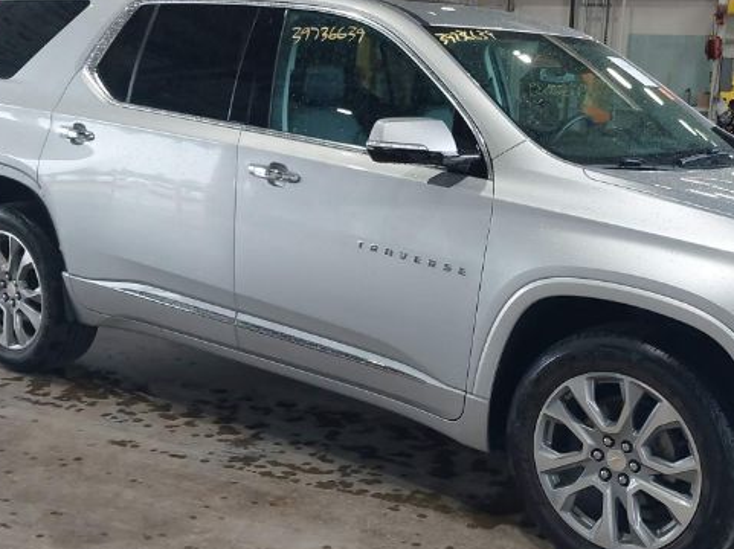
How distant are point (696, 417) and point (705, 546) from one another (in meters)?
0.38

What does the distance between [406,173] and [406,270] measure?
0.32m

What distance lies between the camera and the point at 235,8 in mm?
3834

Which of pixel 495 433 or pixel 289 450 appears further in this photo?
pixel 289 450

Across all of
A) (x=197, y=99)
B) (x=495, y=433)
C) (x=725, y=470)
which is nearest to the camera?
(x=725, y=470)

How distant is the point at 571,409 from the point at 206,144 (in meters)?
1.72

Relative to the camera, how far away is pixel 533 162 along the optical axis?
2.95 m

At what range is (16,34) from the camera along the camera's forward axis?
15.2ft

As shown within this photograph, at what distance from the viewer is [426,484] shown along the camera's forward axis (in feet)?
11.7

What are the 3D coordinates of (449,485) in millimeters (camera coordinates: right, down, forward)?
(307, 785, 3575)

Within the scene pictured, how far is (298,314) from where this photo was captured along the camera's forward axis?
348 centimetres

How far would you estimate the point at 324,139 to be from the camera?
11.3 feet

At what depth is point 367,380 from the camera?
11.0 ft

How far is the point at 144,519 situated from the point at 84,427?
3.06 ft

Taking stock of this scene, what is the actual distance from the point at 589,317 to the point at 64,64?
263cm

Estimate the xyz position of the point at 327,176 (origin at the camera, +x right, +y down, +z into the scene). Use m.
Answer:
(-0.13, -0.34, 3.36)

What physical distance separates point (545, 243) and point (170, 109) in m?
1.78

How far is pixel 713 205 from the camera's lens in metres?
2.65

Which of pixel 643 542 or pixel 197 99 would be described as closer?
pixel 643 542

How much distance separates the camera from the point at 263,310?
3600 mm

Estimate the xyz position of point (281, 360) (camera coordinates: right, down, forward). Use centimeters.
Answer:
(-31, 32, 363)

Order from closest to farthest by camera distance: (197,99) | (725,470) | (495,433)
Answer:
(725,470)
(495,433)
(197,99)

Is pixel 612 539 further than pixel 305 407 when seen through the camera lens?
No
